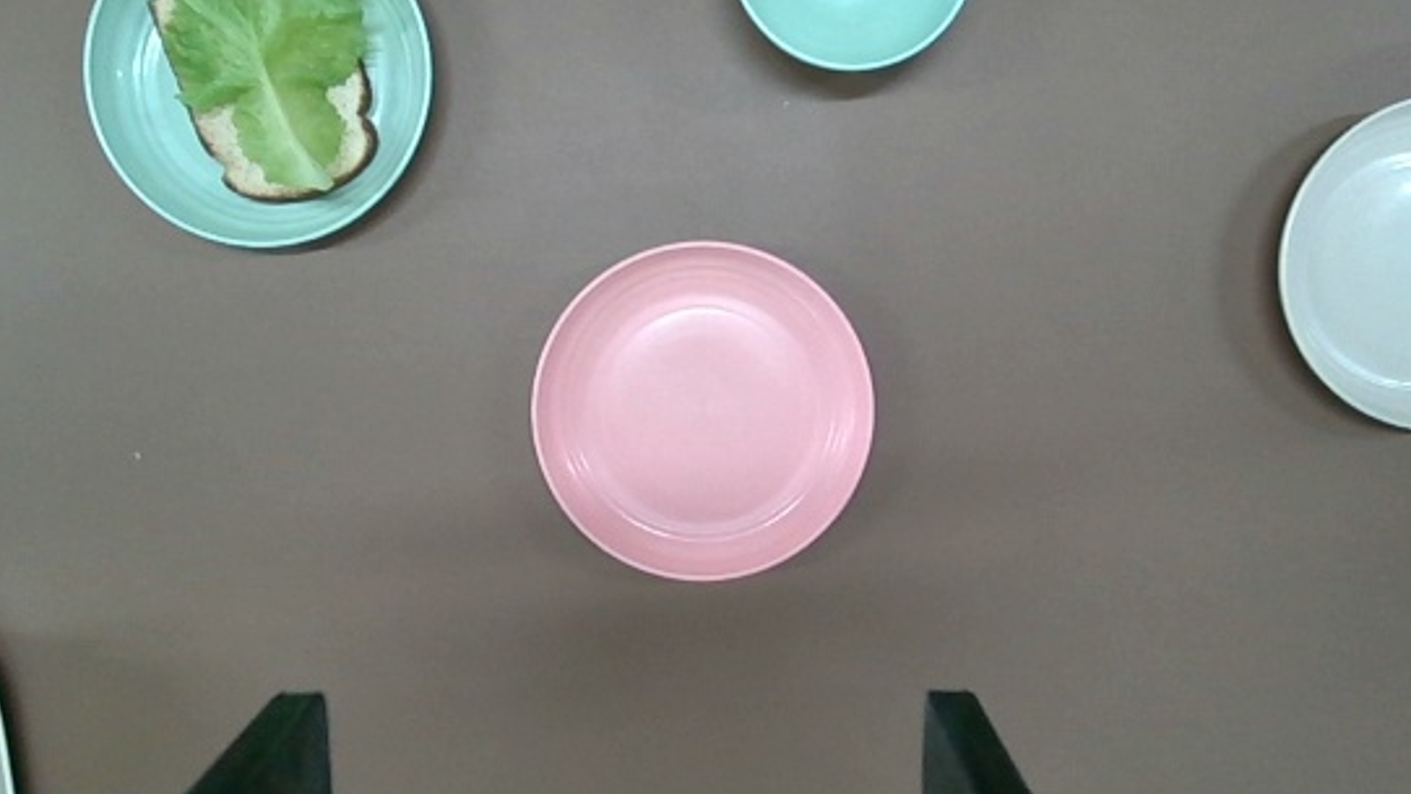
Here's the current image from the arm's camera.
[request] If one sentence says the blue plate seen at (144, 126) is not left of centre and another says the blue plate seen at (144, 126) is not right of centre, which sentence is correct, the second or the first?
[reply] The second.
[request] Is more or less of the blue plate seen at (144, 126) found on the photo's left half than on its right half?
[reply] More.
